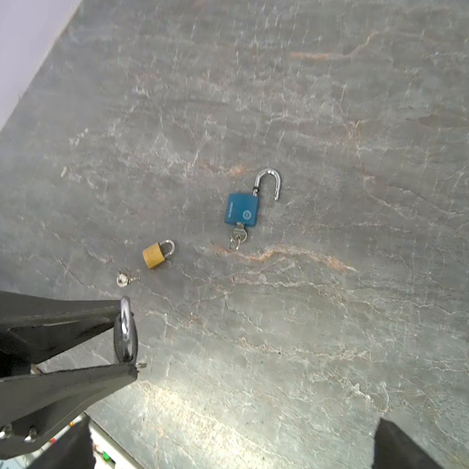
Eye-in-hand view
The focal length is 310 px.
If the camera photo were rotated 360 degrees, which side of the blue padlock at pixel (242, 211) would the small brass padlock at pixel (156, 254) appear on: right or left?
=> left
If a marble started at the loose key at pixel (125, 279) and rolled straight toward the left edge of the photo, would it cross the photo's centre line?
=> no
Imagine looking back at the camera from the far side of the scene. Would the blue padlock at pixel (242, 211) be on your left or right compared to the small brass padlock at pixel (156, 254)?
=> left
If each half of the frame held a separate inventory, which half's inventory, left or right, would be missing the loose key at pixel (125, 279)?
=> right
